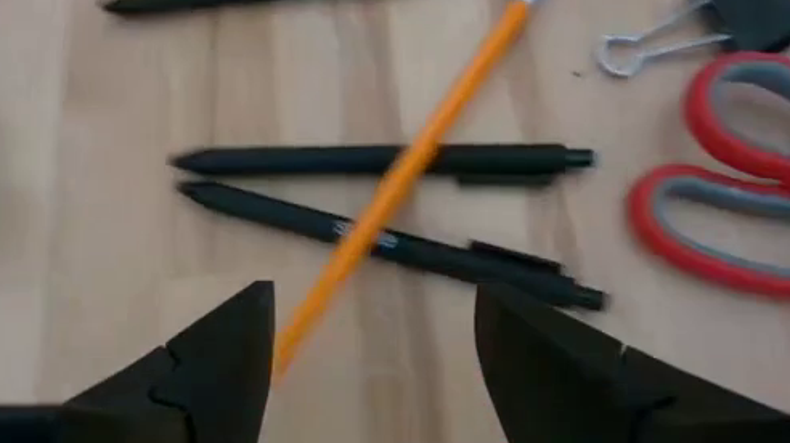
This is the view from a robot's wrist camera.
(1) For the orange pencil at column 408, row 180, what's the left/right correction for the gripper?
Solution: right 1.7 cm
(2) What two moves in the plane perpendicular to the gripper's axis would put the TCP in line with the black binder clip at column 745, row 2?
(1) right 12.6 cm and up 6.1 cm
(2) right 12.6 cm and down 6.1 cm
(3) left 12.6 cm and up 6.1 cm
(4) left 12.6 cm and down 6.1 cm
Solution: (1) right 12.6 cm and up 6.1 cm
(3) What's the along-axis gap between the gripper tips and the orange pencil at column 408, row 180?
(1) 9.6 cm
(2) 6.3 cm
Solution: (2) 6.3 cm
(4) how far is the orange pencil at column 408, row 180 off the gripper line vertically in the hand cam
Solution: up 0.7 cm
